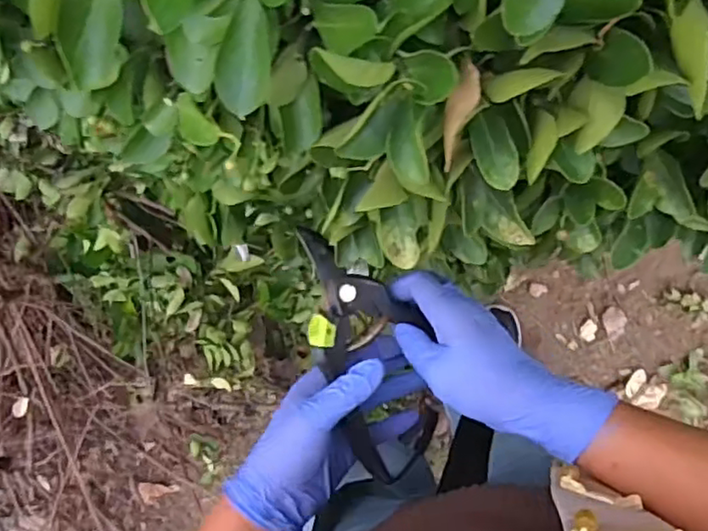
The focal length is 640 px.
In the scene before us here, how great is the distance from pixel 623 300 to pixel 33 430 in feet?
3.658

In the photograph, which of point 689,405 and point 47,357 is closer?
point 47,357

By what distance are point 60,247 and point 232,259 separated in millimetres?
273

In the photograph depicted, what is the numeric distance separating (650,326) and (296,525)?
1080 millimetres

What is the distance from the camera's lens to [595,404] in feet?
1.244

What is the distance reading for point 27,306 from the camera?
1010mm

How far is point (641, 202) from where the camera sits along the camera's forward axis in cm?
36.1

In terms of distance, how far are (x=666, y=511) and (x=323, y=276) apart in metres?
0.245

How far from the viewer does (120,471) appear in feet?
4.484

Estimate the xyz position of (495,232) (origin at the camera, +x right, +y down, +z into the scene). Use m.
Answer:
(0.078, -0.018, 0.354)

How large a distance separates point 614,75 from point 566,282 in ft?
3.465

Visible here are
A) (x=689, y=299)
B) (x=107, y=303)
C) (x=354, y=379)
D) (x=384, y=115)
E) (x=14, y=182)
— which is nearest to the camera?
(x=384, y=115)

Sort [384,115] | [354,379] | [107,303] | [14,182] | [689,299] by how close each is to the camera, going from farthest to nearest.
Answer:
[689,299], [107,303], [14,182], [354,379], [384,115]

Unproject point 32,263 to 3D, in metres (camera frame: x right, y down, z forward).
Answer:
(-0.507, -0.003, 1.008)

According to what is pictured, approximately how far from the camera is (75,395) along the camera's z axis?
1.094m

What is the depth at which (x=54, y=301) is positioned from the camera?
1050 mm

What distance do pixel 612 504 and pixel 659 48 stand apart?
0.234 m

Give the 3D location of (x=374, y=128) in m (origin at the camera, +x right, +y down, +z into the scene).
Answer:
(0.009, -0.059, 0.275)

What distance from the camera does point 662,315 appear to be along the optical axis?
128.3cm

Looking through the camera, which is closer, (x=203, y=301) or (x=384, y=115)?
(x=384, y=115)

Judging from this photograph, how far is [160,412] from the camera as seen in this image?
1336 millimetres

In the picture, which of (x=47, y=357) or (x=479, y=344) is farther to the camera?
(x=47, y=357)

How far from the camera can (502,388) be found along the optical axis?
0.401m
